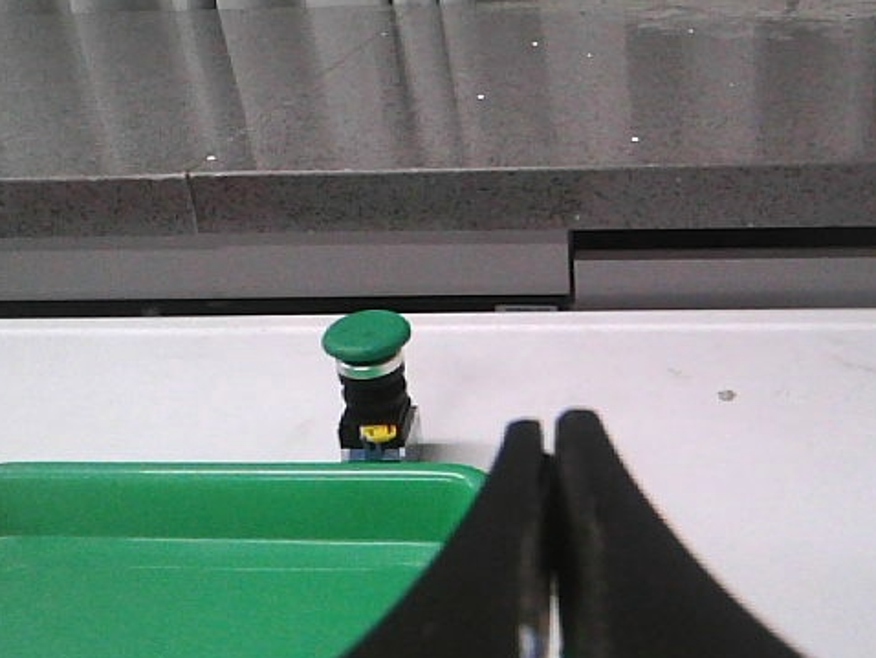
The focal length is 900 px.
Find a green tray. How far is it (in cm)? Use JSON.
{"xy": [120, 578], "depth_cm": 37.2}
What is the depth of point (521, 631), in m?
0.069
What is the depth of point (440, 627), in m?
0.070
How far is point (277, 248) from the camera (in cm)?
56.6
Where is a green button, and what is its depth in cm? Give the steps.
Position in the image: (369, 336)
Edge pixels: (323, 337), (409, 337)
Size in the image = 409 - 323 = 86 px
Real size: about 3.7 cm
Distance = focal length * real size / size in the image = 900 * 3.7 / 86 = 38.7 cm
